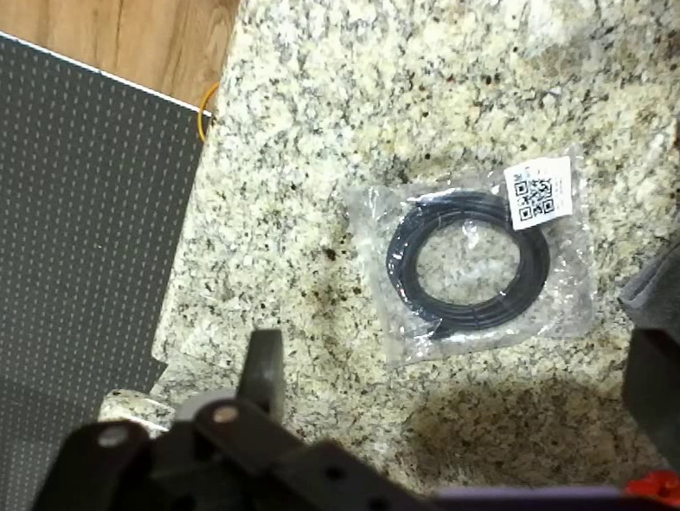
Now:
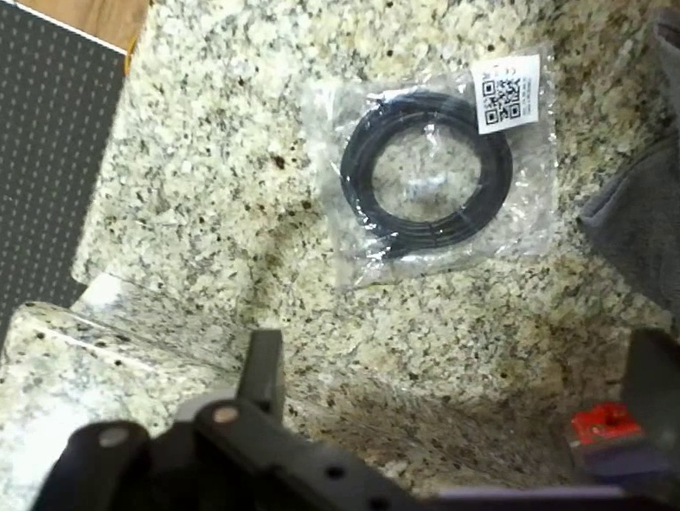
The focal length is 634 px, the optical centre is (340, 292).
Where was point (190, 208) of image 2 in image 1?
[252, 295]
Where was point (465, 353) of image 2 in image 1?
[515, 422]
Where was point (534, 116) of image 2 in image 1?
[567, 209]
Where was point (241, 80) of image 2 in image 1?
[293, 185]
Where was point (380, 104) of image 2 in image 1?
[419, 206]
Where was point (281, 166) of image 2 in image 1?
[332, 258]
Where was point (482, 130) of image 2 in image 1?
[516, 226]
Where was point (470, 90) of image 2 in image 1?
[503, 191]
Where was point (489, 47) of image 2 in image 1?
[521, 146]
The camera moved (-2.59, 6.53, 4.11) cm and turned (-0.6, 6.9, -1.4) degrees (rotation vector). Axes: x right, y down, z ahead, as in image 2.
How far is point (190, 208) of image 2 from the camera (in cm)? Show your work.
Same point in image 1: (252, 295)
Lens distortion: small
Corrected for the turn = (252, 295) rotated by (0.6, -6.9, 1.4) degrees = (173, 285)
Shift in y = 285 - 208 = 77 px
Pixels from centre = 285 - 292 = -7 px
Depth = (focal length * move down - pixels from centre * move ahead) / shift = (634 * 6.53 - (-7) * 4.11) / 77 = (4140.02 - (-28.77)) / 77 = 4168.79 / 77 = 54.1 cm
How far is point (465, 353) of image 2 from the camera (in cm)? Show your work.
Same point in image 1: (515, 422)
Lens distortion: small
Corrected for the turn = (515, 422) rotated by (0.6, -6.9, 1.4) degrees = (432, 415)
Shift in y = 415 - 353 = 62 px
Pixels from centre = 415 - 292 = 123 px
Depth = (focal length * move down - pixels from centre * move ahead) / shift = (634 * 6.53 - 123 * 4.11) / 62 = (4140.02 - 505.53) / 62 = 3634.49 / 62 = 58.6 cm
